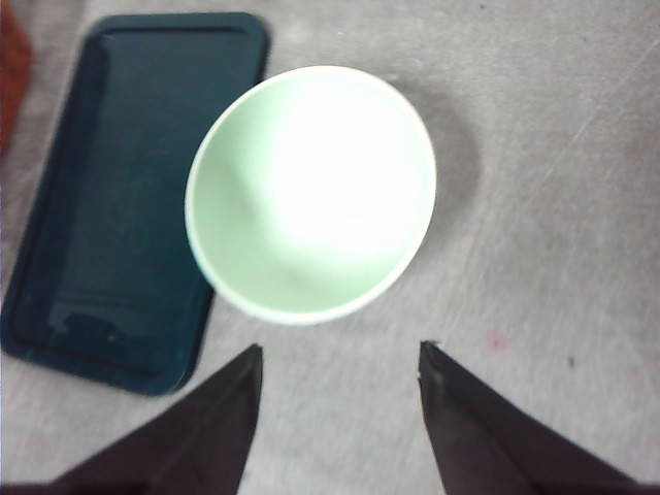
**Question:** I'd like the distance from the camera to point <603, 159>.
**Answer:** Point <603, 159> sits about 25.9 centimetres away.

**Question:** Give me the range from the camera to the green bowl seen at <310, 190>.
**Answer:** Estimated at 30.6 centimetres.

**Question:** Estimate the distance between the camera and point <578, 191>.
**Answer:** Point <578, 191> sits about 25.9 centimetres away.

**Question:** What is the distance between the green bowl seen at <310, 190> and point <578, 191>, measured point to point?
**Answer:** It's about 15.8 centimetres.

**Question:** Let me check the distance from point <168, 43> to point <469, 223>.
**Answer:** ~26.1 centimetres

